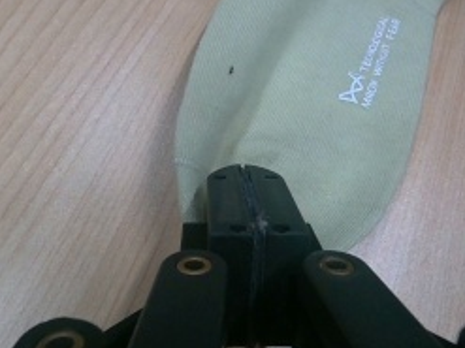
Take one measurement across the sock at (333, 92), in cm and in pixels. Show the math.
Real span ~ 7.3 cm
Opposite edges: (200, 47), (416, 121)
Span in the image = sqrt((416 - 200)**2 + (121 - 47)**2) = 228 px
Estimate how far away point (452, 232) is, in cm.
11.6
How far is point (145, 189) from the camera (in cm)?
11.7
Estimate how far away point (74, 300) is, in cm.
10.3
